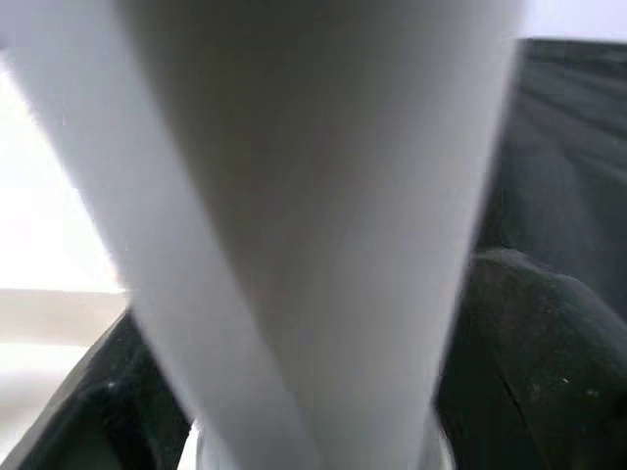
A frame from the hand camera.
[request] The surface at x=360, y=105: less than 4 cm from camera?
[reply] No.
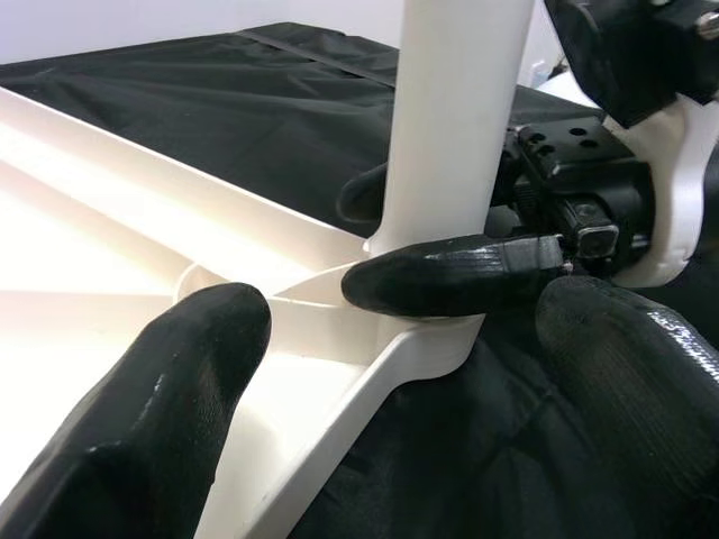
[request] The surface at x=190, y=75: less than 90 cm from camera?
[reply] Yes.
